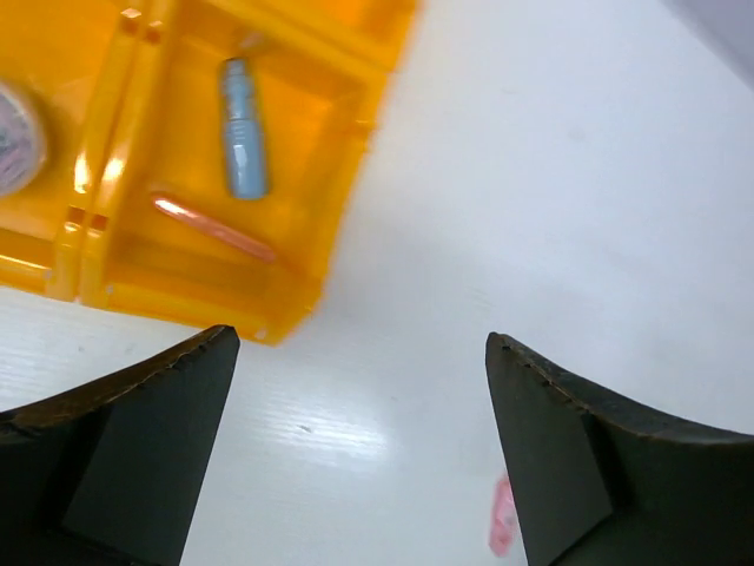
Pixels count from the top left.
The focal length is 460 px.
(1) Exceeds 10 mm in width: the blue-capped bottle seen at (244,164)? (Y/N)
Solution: Y
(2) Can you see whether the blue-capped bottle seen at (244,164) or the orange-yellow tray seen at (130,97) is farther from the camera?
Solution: the blue-capped bottle
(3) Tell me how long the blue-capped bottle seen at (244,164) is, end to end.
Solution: 8.5 cm
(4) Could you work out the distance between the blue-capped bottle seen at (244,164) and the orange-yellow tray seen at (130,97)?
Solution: 8.6 cm
